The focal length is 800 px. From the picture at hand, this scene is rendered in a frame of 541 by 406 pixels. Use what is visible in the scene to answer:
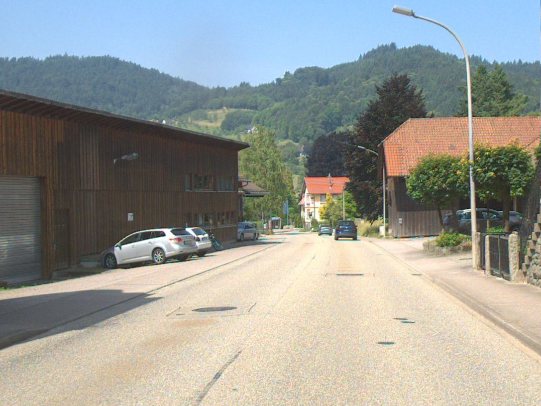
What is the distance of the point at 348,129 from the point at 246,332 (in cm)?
6585

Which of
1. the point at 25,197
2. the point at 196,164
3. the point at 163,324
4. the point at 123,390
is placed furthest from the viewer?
the point at 196,164

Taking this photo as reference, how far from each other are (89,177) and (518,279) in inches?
1024

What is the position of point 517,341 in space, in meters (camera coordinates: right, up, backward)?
(3.22, -1.72, -10.20)

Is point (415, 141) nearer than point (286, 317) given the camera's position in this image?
No

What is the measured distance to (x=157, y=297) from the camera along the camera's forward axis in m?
18.1

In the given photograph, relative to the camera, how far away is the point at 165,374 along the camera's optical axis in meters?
8.35

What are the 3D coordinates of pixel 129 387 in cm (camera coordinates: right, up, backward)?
(-135, -169, -786)

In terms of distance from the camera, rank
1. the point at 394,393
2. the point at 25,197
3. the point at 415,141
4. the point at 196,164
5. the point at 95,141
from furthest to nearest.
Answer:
the point at 415,141 → the point at 196,164 → the point at 95,141 → the point at 25,197 → the point at 394,393

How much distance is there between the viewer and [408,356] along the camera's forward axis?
9.13 meters

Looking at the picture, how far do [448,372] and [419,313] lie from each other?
529cm

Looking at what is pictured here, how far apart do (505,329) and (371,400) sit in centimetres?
534

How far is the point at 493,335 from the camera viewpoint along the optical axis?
1094 cm

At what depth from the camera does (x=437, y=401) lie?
6.96 meters

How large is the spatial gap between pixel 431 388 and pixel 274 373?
167cm

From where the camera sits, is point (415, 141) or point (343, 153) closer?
point (415, 141)

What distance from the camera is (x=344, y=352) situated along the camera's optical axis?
31.3 feet

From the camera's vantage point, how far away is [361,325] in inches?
472

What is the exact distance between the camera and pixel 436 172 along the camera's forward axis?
104 feet

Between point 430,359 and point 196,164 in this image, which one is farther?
point 196,164

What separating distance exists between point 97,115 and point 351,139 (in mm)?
41808

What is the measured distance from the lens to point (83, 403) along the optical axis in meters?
7.21

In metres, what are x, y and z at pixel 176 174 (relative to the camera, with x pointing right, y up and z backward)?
(-5.66, 1.65, -49.72)
